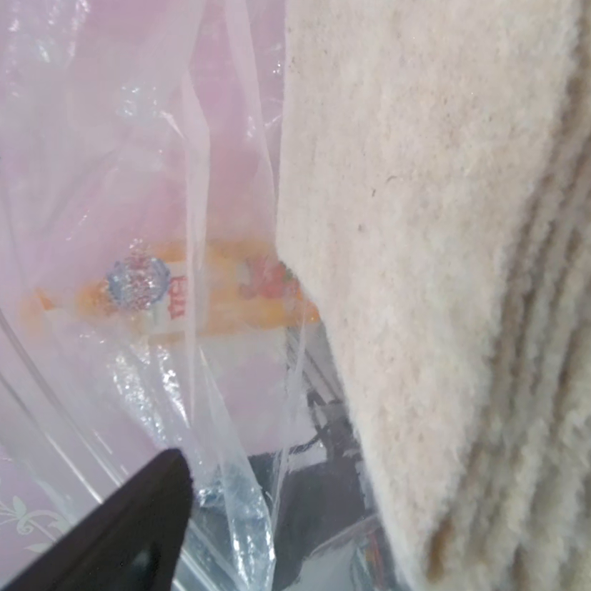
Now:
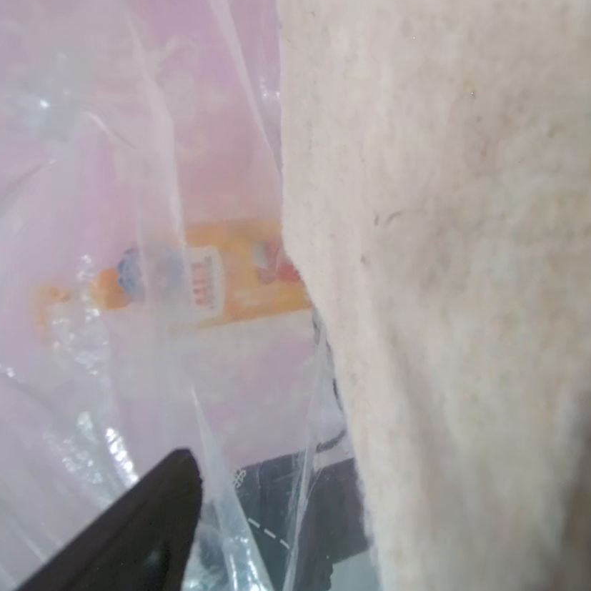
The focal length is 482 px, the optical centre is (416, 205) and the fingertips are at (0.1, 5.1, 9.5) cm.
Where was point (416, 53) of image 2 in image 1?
[409, 77]
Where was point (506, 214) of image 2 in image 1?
[464, 166]
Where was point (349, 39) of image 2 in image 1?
[356, 70]
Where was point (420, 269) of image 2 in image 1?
[407, 214]
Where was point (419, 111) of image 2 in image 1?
[409, 114]
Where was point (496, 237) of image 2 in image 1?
[458, 181]
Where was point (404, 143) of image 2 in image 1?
[397, 136]
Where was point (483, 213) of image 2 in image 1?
[450, 169]
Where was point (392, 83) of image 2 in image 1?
[390, 98]
